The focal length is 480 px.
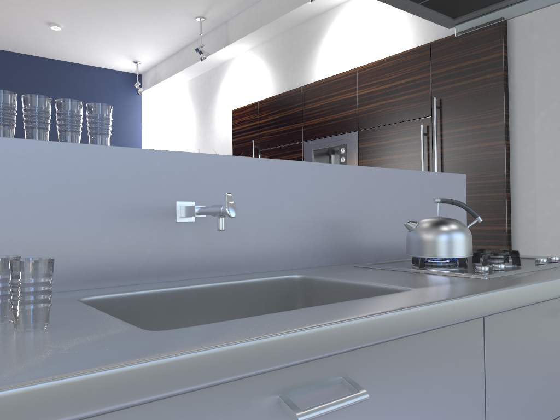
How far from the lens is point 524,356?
1.32m

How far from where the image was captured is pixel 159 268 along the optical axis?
1.43 meters

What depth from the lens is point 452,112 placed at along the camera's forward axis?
12.4 ft

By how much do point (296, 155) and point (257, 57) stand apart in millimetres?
1509

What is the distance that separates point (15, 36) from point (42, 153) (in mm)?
6189

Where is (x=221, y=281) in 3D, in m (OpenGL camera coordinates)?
(-0.17, -0.21, -1.44)

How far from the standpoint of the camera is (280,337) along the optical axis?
0.78 metres

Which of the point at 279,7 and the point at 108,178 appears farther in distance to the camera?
the point at 279,7

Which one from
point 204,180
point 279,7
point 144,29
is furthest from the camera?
point 144,29

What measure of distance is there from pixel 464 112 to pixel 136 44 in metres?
4.76

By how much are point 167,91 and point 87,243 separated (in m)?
7.10

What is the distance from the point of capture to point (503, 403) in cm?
125

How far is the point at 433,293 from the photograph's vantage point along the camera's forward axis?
1.15 metres

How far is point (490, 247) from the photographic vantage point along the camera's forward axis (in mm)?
3522

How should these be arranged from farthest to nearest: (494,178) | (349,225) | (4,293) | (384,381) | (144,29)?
(144,29) > (494,178) > (349,225) > (384,381) > (4,293)

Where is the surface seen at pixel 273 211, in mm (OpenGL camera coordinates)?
(-24, -7, -1686)

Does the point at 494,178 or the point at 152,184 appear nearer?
the point at 152,184

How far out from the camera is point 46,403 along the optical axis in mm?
564

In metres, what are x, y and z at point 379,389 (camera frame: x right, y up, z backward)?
(0.20, -0.35, -0.95)

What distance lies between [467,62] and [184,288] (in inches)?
124

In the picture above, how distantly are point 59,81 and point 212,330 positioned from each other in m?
7.52

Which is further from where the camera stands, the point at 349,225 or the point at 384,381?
the point at 349,225

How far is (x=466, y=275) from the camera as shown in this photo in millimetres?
1443
